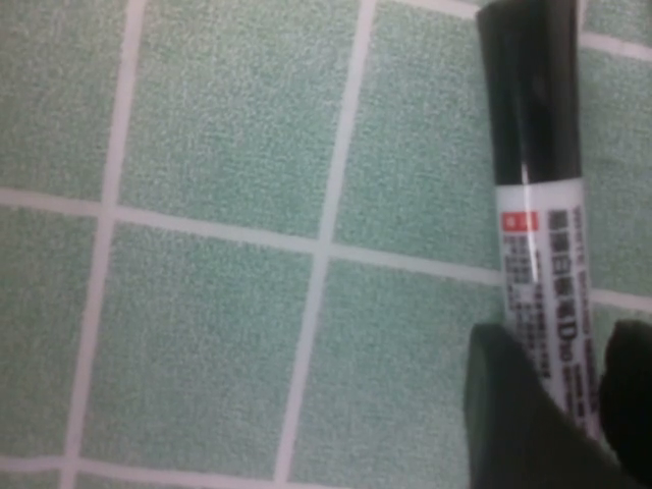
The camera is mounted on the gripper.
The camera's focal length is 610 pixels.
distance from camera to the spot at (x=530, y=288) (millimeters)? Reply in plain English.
Somewhere near 107 millimeters.
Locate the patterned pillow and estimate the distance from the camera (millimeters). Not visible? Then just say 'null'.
null
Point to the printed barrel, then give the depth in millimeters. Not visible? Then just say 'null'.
(x=540, y=234), 105 millimeters
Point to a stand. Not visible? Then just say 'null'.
null
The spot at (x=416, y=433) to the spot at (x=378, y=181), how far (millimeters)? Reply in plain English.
50 millimeters
